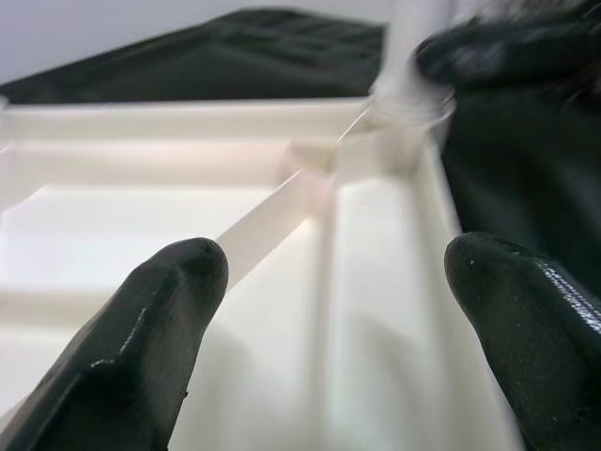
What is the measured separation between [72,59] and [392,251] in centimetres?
42.7

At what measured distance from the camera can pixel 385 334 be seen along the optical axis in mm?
140

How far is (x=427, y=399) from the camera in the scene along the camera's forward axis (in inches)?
4.68

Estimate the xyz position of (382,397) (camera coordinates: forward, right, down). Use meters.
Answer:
(0.123, 0.026, 0.056)

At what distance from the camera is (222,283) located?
98mm

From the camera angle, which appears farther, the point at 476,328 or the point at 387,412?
the point at 387,412

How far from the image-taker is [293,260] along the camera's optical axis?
0.177 meters

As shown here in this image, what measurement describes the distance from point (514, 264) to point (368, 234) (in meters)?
0.111

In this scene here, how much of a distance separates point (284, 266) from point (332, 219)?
0.125 feet

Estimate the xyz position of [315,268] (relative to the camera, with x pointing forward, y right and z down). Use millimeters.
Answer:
(172, 5, 20)

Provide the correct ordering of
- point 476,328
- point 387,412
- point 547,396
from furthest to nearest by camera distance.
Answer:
point 387,412 → point 476,328 → point 547,396

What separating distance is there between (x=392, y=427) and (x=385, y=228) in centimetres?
9.6

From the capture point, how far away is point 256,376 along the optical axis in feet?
0.430

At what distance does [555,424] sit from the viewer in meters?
0.064

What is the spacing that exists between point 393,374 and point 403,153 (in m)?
0.125

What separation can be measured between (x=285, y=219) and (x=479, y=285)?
0.377 ft

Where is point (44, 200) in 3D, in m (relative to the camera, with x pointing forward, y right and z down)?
(0.233, -0.158, -0.014)

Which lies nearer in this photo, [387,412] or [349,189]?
[387,412]

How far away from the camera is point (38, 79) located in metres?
0.383

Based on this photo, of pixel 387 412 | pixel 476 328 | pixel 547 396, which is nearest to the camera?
pixel 547 396

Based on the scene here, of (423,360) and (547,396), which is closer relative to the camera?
(547,396)

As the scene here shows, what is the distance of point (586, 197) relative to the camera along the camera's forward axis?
206mm

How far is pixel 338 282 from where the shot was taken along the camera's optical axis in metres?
0.161
